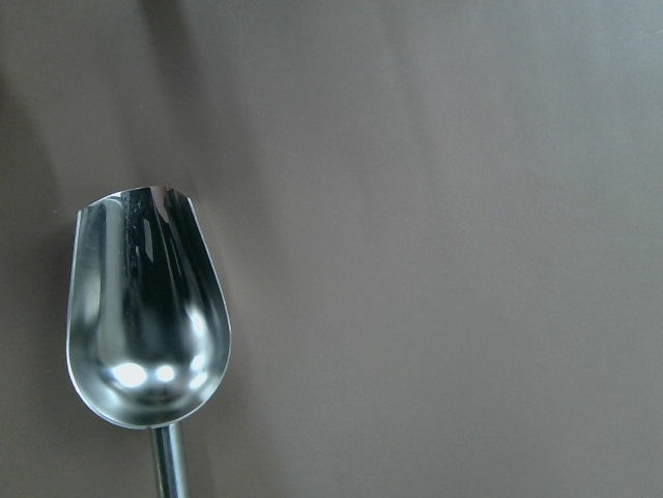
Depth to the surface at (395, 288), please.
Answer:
About 33.9 cm from the camera.
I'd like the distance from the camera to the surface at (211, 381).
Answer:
I'd estimate 29.6 cm.
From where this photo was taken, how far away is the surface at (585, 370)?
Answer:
Depth: 35.4 cm.
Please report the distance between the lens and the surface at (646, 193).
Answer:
34.8 cm from the camera.
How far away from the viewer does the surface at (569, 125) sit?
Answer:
Approximately 34.1 cm.
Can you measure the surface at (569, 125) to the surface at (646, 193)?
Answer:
It comes to 7.8 cm.
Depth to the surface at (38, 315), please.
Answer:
About 32.3 cm.
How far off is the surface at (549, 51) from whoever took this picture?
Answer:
33.6 cm.
